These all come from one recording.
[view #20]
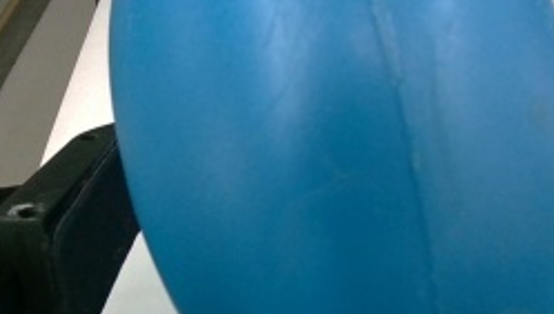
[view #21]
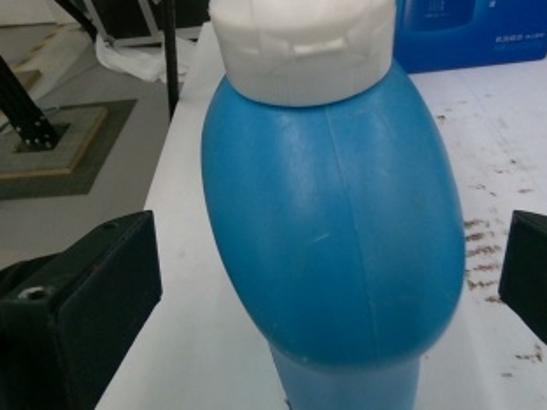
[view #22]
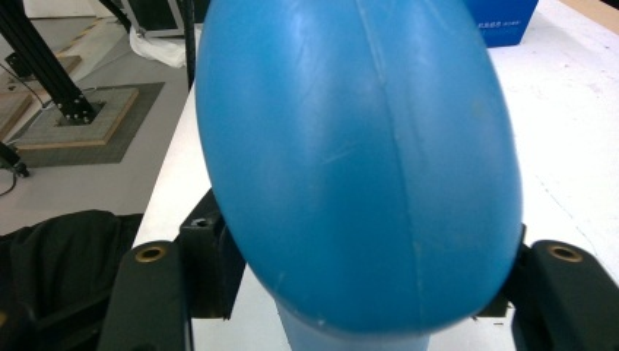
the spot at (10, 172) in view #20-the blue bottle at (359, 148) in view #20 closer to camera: The blue bottle at (359, 148) in view #20.
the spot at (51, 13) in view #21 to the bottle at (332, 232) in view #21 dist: 3297 millimeters.
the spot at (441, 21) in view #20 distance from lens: 39 millimeters.
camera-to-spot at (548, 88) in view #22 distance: 311 millimeters.
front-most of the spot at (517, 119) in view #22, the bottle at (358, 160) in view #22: The bottle at (358, 160) in view #22.
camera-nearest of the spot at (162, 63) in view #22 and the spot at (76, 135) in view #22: The spot at (76, 135) in view #22.
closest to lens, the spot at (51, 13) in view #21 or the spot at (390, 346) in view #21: The spot at (390, 346) in view #21.
